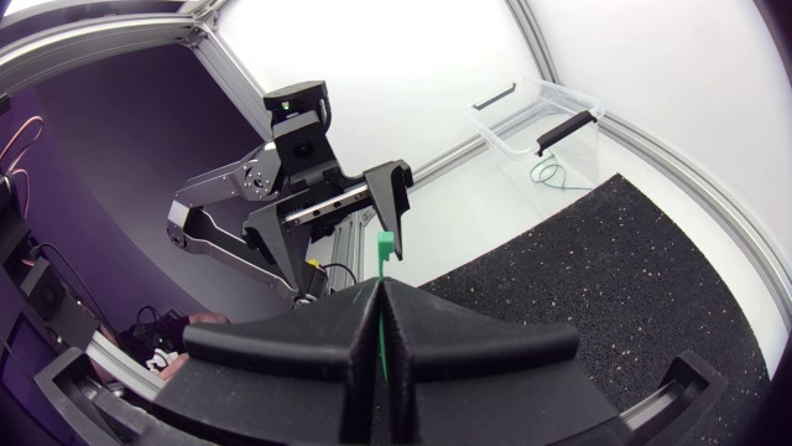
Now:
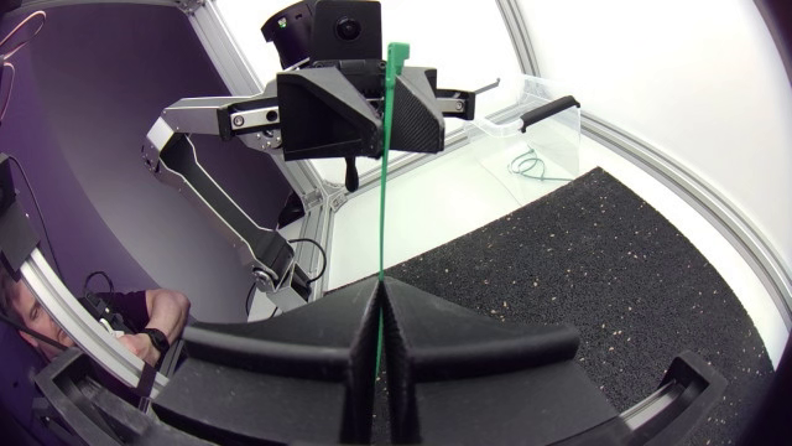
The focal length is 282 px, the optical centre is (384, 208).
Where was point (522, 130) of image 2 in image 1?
[539, 154]
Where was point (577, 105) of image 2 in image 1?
[594, 120]
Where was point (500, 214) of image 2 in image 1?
[522, 230]
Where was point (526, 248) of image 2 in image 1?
[546, 266]
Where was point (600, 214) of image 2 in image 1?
[618, 228]
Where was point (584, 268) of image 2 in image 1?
[600, 287]
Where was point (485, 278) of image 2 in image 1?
[507, 297]
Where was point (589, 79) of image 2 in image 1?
[606, 78]
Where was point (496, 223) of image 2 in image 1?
[518, 240]
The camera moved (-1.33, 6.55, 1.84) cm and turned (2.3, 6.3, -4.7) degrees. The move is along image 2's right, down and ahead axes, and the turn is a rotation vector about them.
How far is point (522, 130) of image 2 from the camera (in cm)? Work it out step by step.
In image 1: (539, 154)
Lens distortion: too large to triangulate
Estimated depth ≈ 35.5 cm
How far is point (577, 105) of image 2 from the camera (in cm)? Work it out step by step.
In image 1: (594, 120)
Lens distortion: too large to triangulate
Estimated depth ≈ 33.6 cm
